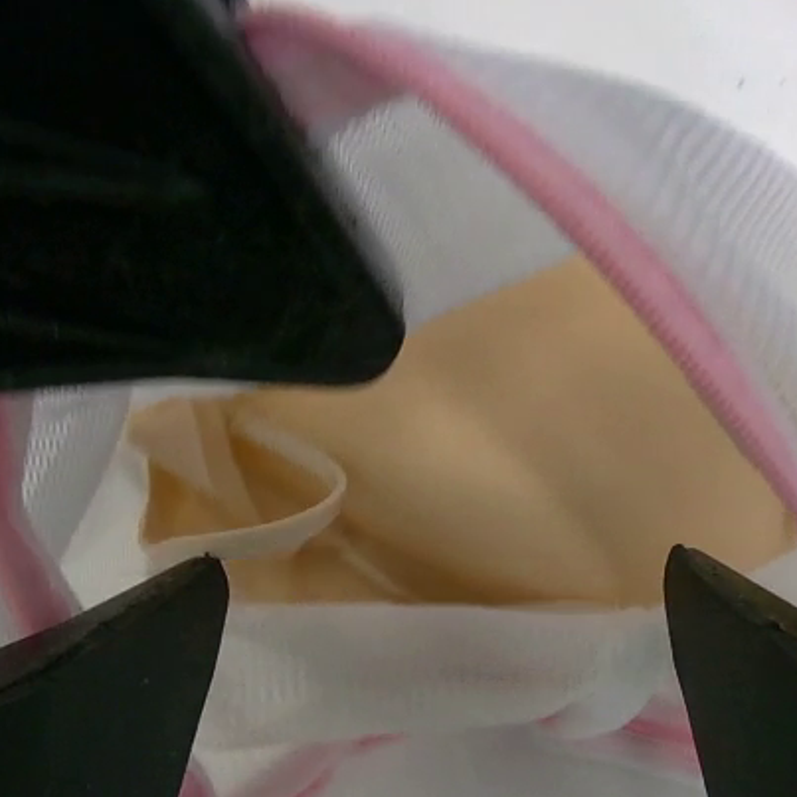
Work out how far the gripper fingertips are from the laundry bag @ (x=503, y=663). In mm, please. Roughly is fine. Digits only.
46
